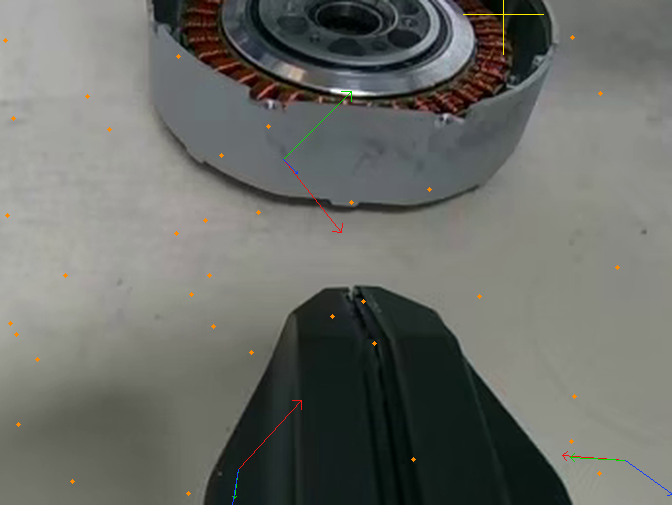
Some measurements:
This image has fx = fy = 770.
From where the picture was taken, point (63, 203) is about 15.6 centimeters away.
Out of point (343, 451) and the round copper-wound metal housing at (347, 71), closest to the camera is point (343, 451).
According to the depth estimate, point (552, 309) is 15.4 centimeters from the camera.
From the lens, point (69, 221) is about 15.2 centimeters away.
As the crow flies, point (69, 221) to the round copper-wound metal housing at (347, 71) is 6.6 centimeters.
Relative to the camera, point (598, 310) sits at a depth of 15.6 centimeters.
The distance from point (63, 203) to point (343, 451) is 11.1 centimeters.
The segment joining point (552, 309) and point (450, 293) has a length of 2.0 centimeters.
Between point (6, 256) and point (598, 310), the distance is 11.6 centimeters.
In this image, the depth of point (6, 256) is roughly 14.4 centimeters.
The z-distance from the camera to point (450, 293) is 15.4 centimeters.
